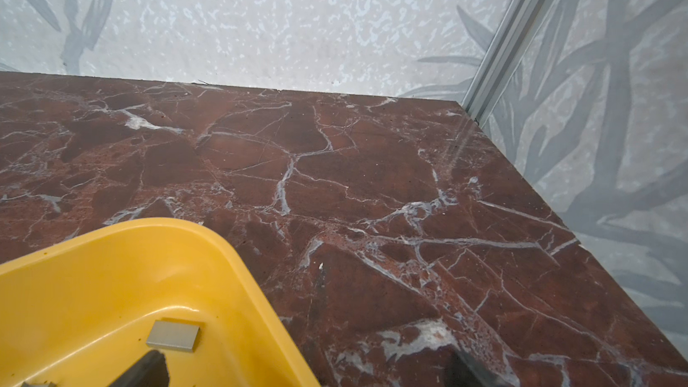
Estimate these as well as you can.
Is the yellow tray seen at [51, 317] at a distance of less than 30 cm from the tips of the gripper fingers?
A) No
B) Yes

B)

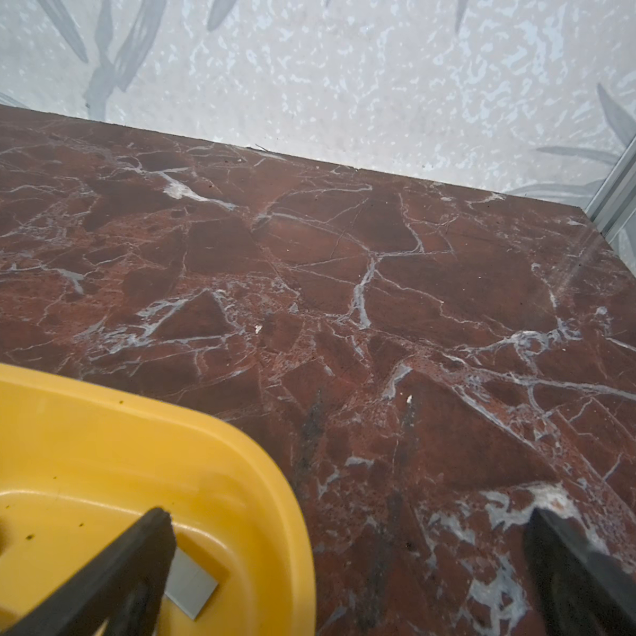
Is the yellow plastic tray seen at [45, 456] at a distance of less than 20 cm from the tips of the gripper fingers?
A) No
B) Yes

B)

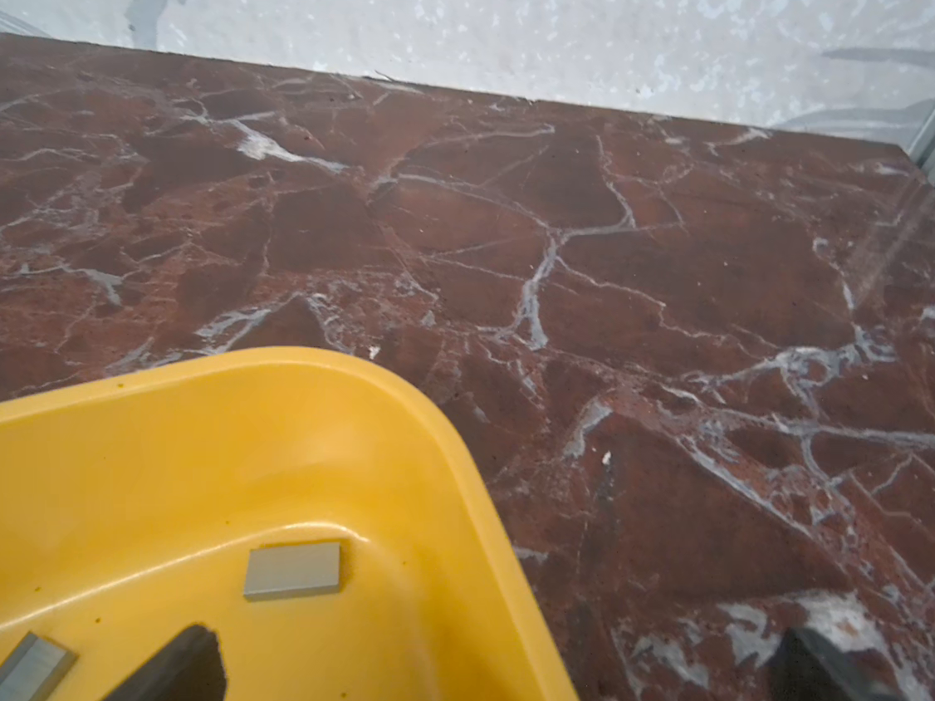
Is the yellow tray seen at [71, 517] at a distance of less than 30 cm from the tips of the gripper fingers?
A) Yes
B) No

A)

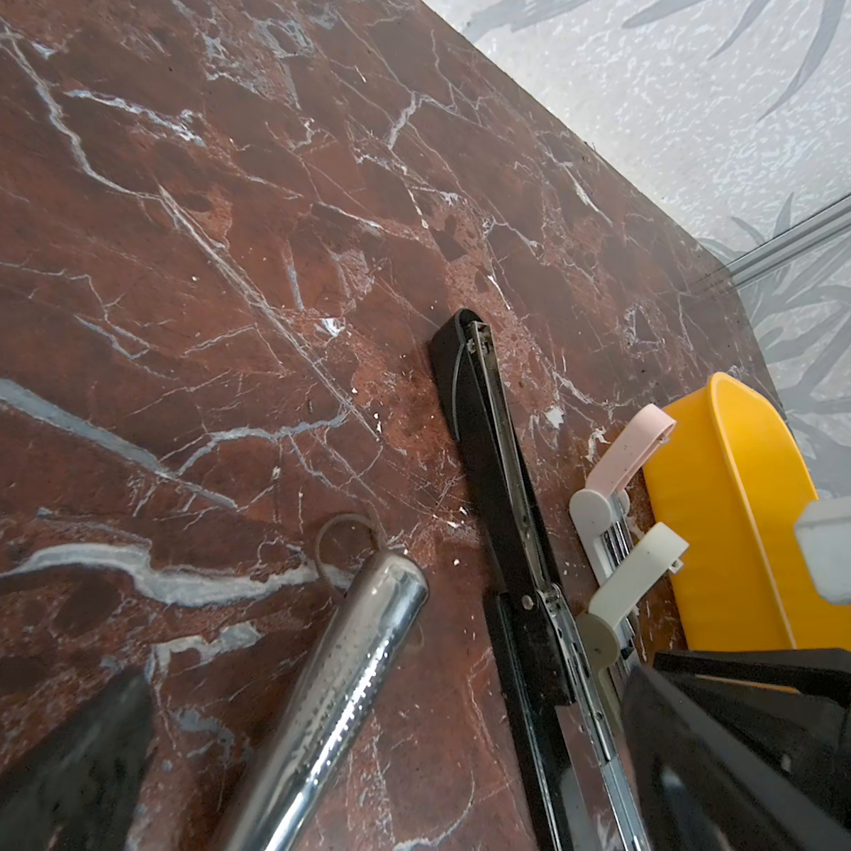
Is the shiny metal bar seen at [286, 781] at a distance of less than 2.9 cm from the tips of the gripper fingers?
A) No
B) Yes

A)

